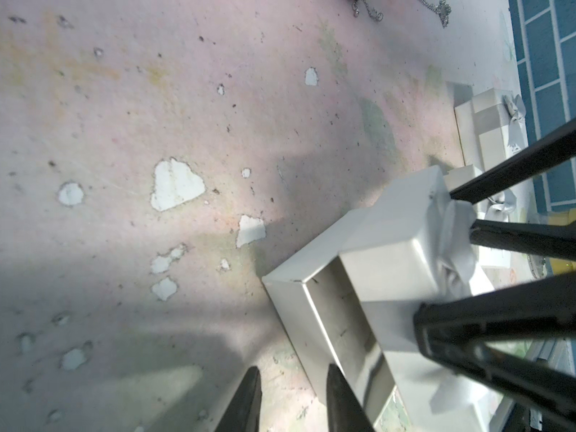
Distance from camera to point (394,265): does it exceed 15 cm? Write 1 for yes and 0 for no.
0
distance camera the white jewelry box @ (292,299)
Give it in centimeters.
9.6
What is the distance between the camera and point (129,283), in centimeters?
8.2
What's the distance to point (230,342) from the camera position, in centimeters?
9.7
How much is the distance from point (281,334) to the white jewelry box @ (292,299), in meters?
0.026
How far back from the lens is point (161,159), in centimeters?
9.3
